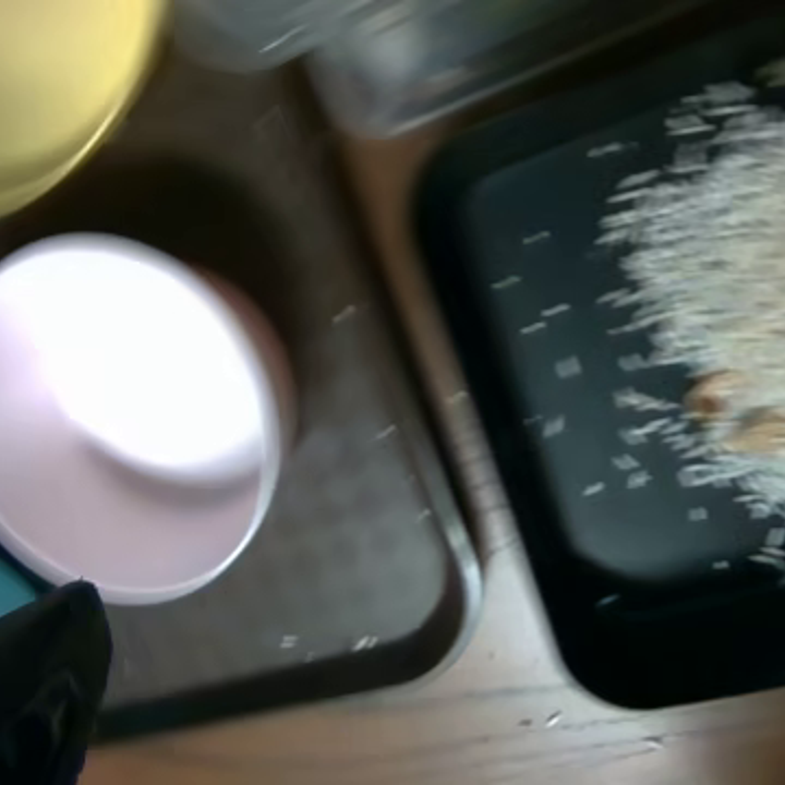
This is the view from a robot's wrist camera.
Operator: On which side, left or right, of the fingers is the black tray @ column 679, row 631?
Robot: Right.
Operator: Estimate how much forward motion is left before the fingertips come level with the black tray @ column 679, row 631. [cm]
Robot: 12.4 centimeters.
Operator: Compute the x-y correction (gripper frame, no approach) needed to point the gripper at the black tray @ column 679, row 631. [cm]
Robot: 8.3 centimeters right; 11.4 centimeters down.
